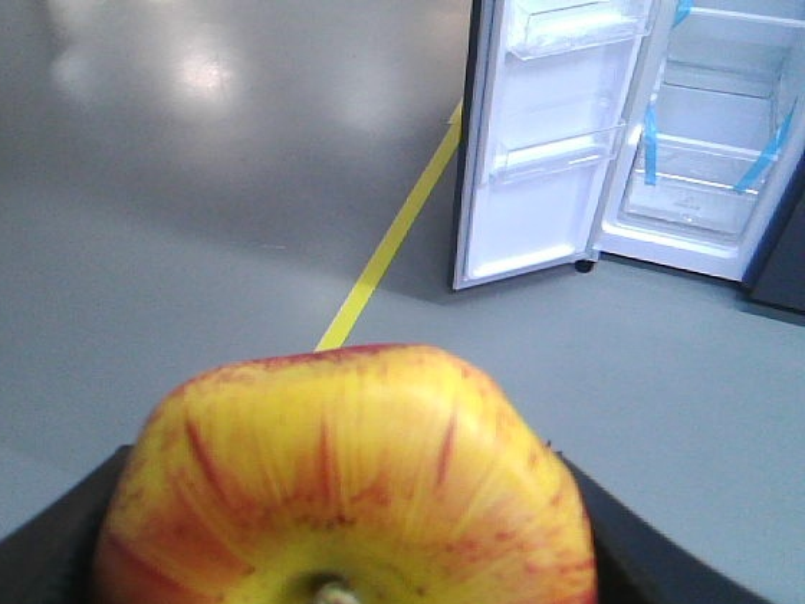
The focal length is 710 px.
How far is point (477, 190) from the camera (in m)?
1.520
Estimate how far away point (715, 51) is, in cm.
184.5
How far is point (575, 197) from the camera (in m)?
1.646
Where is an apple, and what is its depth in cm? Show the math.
Pixel: (347, 524)
Edges: (107, 517), (587, 517)
Size in pixels = 587 - 107 = 480 px
Real size ~ 6.1 cm
Distance = focal length * real size / size in pixels = 710 * 6.1 / 480 = 9.0 cm
